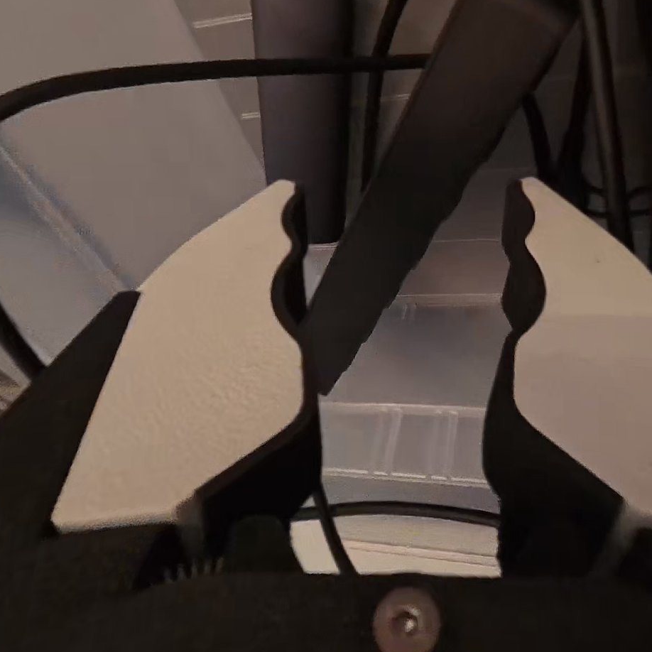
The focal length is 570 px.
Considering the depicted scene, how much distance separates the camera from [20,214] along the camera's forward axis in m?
0.295

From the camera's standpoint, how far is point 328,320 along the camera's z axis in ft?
0.637

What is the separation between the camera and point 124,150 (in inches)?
9.37

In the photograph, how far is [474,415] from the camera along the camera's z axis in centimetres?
22.9

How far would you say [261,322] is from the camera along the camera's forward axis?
90 millimetres

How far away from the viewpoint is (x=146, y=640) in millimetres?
57

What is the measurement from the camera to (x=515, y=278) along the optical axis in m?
0.098

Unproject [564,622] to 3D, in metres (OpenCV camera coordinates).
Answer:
(0.021, 0.025, 0.053)

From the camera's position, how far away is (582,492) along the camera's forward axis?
0.215ft

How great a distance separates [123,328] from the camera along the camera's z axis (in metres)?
0.091
